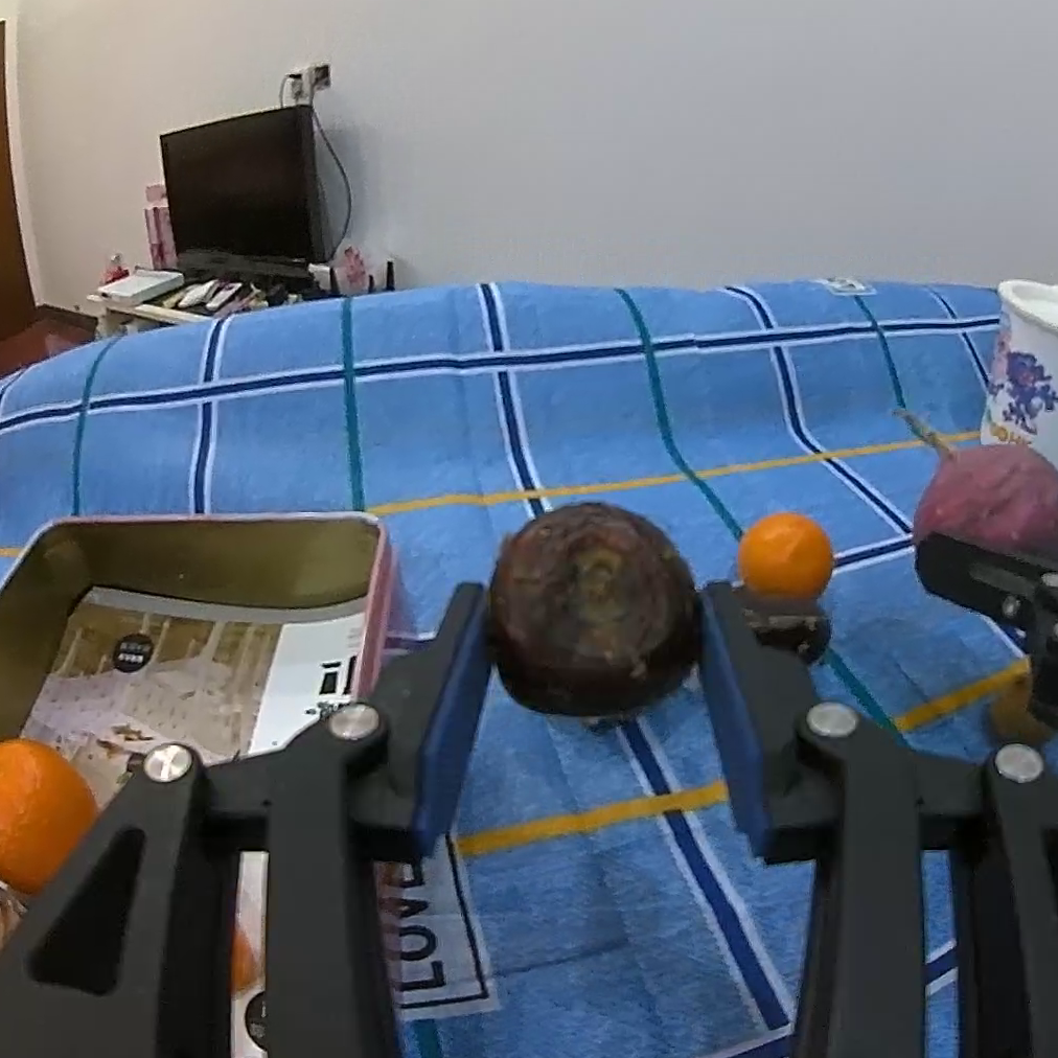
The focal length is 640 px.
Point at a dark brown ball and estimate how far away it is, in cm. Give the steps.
Position in the image: (593, 610)
Edges: (593, 502), (593, 719)
Apparent span = 719 - 502 = 217 px
True span ≈ 3.9 cm
Depth = focal length · true span / apparent span = 640 · 3.9 / 217 = 11.5 cm
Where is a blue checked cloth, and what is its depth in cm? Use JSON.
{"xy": [614, 395], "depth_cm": 32.7}
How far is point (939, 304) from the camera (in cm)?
39.3
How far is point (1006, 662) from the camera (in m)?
0.193
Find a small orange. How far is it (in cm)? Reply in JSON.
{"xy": [786, 557], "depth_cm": 21.2}
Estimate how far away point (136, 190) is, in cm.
198.8
